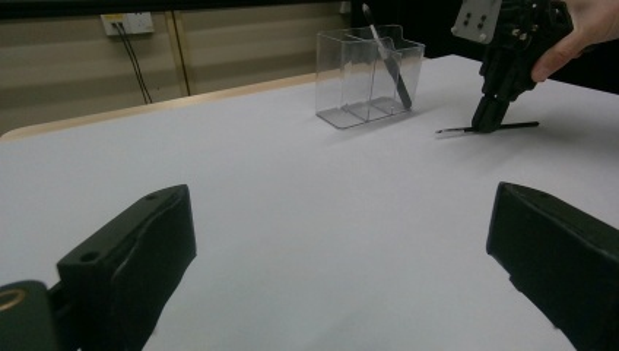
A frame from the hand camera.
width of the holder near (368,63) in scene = 13.0 centimetres
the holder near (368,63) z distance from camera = 35.1 centimetres
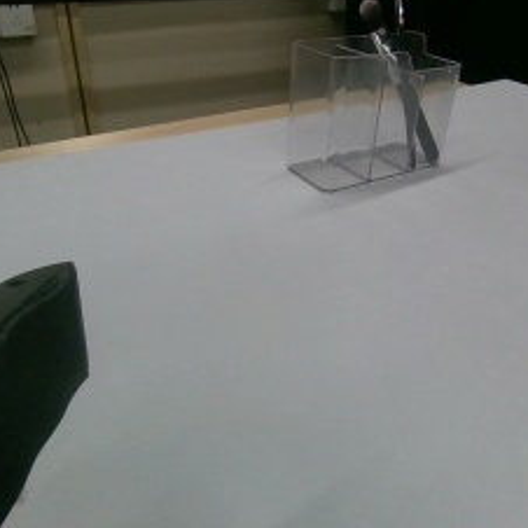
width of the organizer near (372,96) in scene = 13.1 centimetres
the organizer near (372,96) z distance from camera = 36.2 centimetres
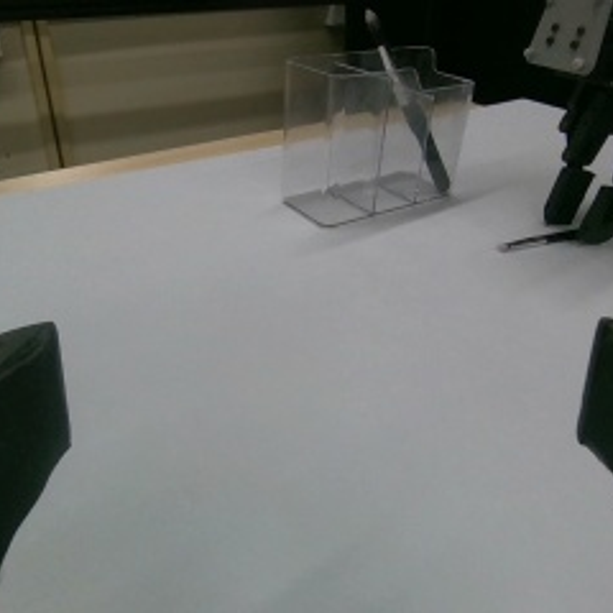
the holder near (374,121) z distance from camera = 35.5 centimetres
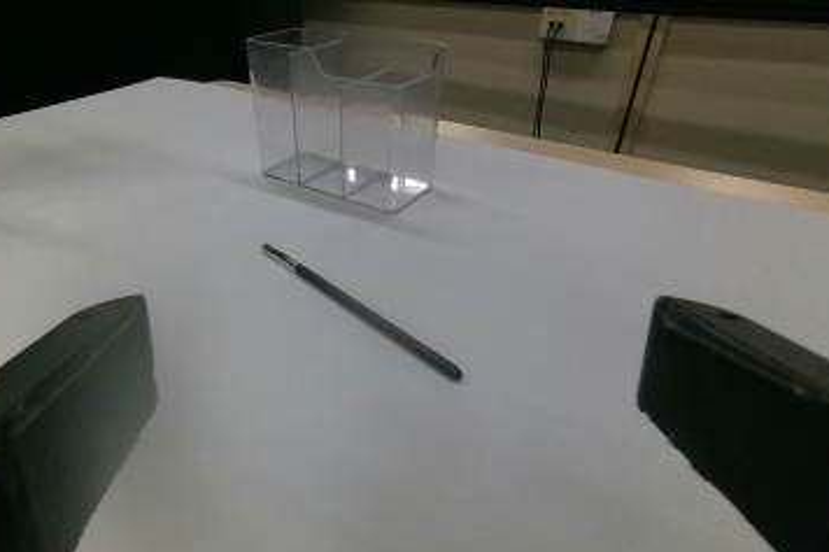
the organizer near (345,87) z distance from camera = 31.4 centimetres
